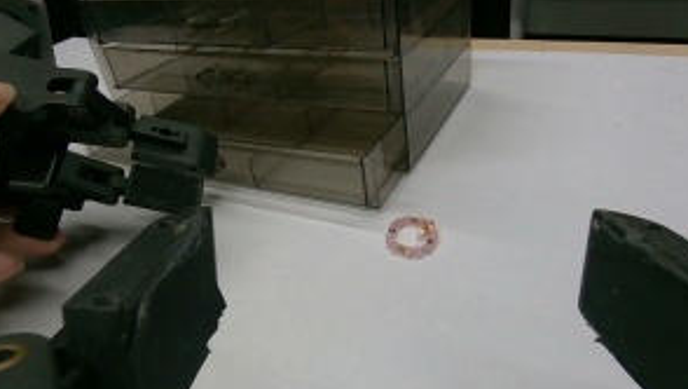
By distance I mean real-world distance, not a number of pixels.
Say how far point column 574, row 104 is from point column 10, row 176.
0.324 metres
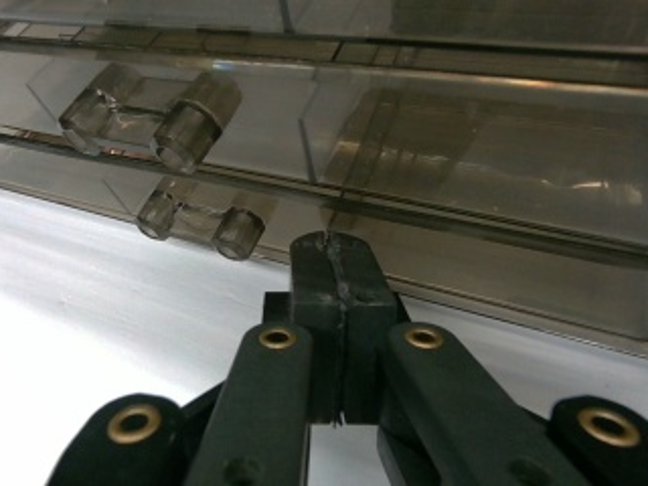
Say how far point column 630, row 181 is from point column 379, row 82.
0.039 metres
